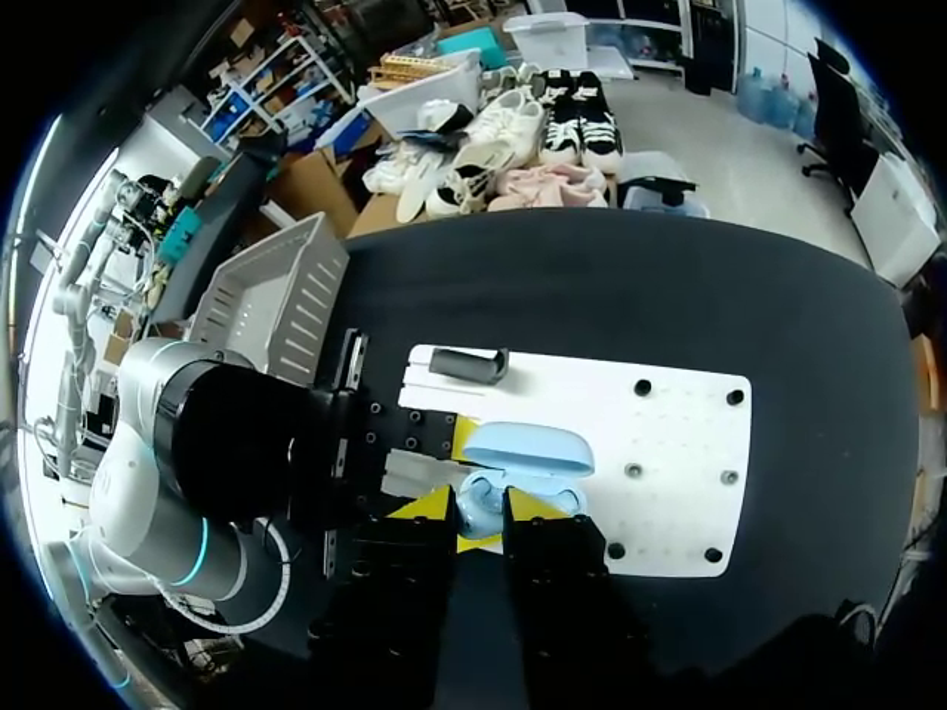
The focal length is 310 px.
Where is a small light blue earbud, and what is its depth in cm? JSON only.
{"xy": [484, 511], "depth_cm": 10.5}
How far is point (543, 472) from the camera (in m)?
0.107
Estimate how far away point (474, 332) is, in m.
0.279
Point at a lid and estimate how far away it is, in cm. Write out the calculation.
Position in the image: (528, 448)
Opposite edges: (466, 441), (592, 454)
Size in pixels = sqrt((592 - 466)**2 + (454 - 441)**2) = 127 px
Actual size ~ 4.3 cm
Depth = focal length * actual size / size in pixels = 310 * 4.3 / 127 = 10.5 cm
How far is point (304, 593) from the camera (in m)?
0.250
